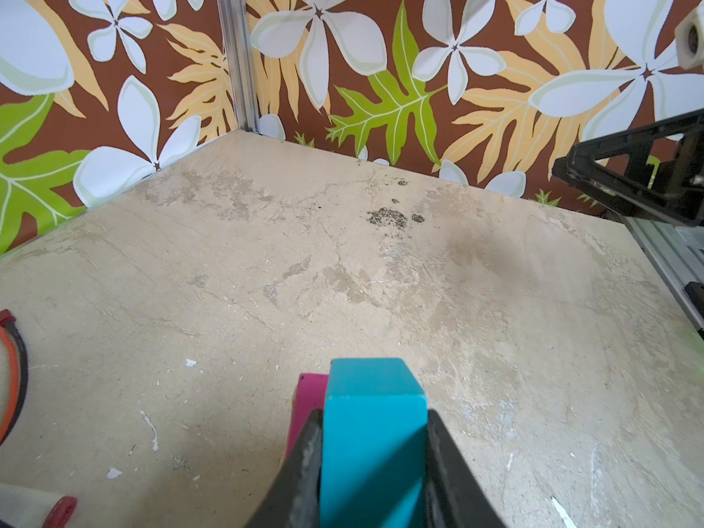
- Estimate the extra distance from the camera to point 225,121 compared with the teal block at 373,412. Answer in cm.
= 51.7
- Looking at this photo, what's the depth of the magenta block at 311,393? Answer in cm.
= 13.8
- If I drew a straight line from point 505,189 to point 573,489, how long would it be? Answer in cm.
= 48.5
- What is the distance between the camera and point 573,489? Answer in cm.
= 19.4
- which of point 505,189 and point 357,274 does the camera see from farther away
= point 505,189
